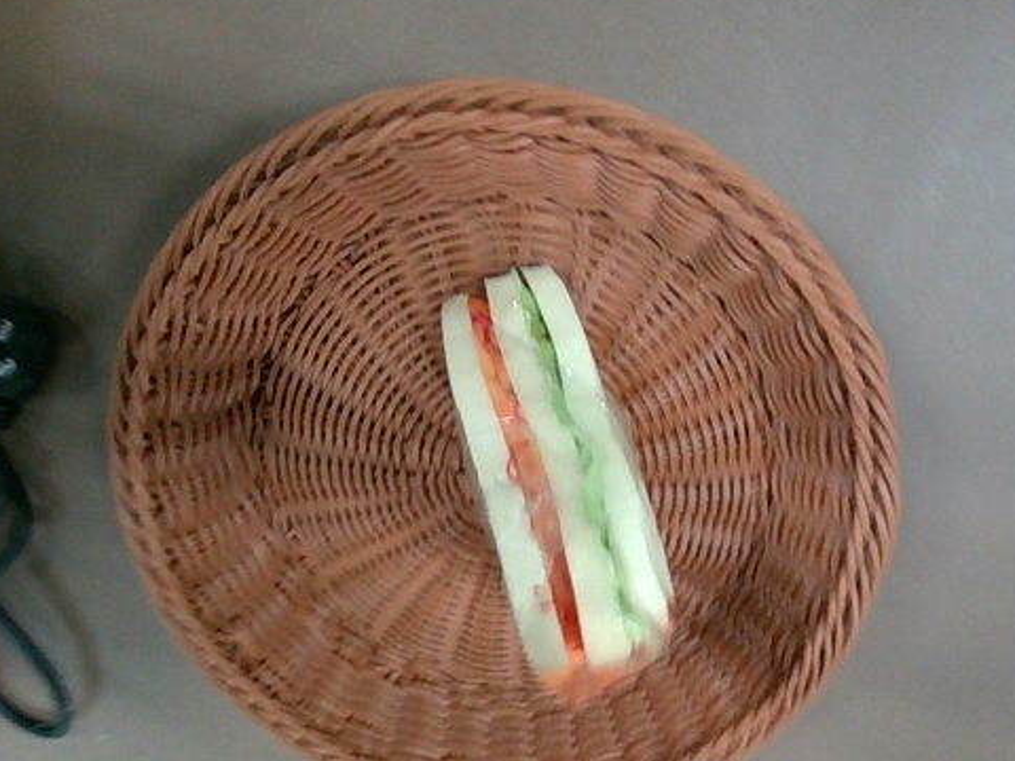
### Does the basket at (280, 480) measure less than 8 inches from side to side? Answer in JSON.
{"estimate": false}

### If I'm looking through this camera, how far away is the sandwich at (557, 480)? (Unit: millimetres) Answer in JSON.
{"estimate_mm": 258}

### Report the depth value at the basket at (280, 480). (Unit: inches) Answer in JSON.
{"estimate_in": 13.9}

